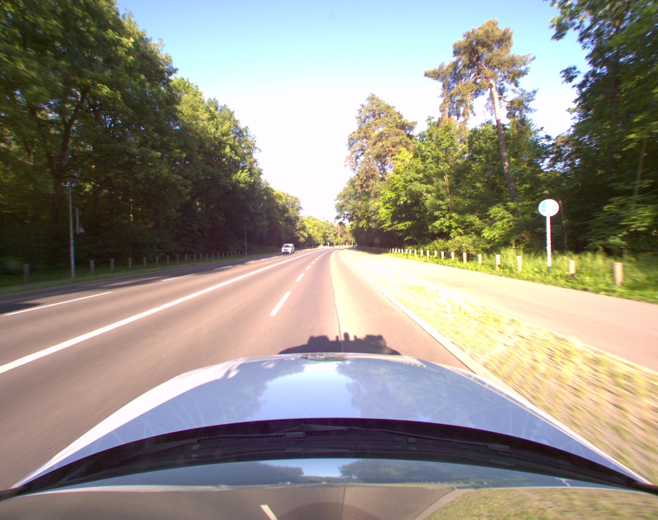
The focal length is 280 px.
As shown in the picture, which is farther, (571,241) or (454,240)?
(454,240)

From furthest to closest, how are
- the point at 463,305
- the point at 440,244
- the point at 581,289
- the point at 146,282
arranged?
the point at 440,244 > the point at 146,282 > the point at 581,289 > the point at 463,305

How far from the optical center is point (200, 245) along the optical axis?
34009 millimetres

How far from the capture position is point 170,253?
28.9 metres

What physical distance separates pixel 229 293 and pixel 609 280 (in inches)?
441

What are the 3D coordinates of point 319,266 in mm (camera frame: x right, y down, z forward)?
(-711, 400, 20224)

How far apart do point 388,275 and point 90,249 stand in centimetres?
2247

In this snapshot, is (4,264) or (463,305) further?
(4,264)

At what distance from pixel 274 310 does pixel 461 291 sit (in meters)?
5.83

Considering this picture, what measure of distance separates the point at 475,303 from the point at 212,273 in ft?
41.4

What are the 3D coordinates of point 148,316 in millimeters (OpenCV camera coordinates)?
(-4013, 1222, 6234)

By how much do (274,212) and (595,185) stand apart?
198 feet

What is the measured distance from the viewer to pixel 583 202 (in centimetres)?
1420

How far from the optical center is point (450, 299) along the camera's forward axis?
764 cm

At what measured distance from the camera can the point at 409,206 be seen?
30.1 metres

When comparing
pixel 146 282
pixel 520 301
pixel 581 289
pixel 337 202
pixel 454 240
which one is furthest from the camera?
pixel 337 202

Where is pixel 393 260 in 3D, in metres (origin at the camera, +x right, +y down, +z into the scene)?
(5.46, 0.02, 24.77)

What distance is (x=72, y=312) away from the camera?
6.55 metres

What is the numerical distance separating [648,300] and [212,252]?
41566 millimetres

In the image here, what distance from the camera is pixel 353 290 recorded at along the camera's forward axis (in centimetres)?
969

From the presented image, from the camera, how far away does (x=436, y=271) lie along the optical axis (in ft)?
50.1

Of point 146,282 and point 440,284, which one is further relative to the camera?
point 146,282

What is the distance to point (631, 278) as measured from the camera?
8.32m
